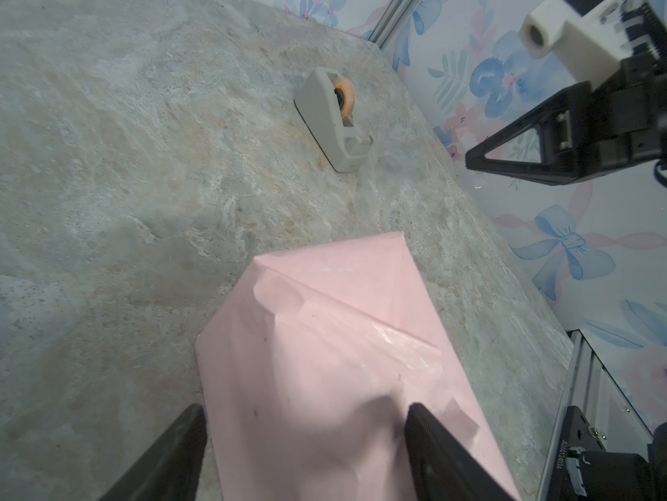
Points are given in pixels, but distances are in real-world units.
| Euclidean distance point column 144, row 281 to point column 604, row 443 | 64.1 centimeters |
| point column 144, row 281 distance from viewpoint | 18.2 centimeters |
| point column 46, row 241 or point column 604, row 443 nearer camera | point column 46, row 241 |
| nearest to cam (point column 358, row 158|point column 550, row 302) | point column 358, row 158 |
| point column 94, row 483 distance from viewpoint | 13.0 centimeters |
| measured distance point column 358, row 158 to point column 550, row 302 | 52.5 centimeters |
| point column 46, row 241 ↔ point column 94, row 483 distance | 13.3 centimeters |
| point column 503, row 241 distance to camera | 58.3 centimeters |
